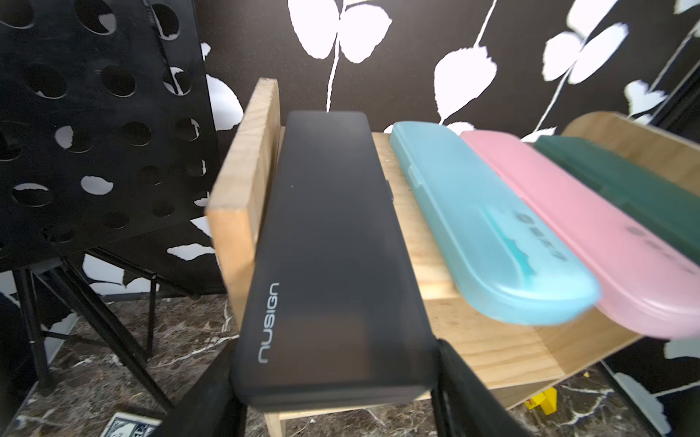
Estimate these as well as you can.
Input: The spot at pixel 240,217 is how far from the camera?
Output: approx. 9.4 centimeters
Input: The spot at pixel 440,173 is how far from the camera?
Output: approx. 19.7 centimeters
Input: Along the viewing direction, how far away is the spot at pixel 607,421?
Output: approx. 48.9 centimeters
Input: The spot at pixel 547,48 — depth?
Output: approx. 39.3 centimeters
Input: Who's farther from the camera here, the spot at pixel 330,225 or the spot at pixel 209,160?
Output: the spot at pixel 209,160
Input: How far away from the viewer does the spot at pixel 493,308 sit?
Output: approx. 12.5 centimeters
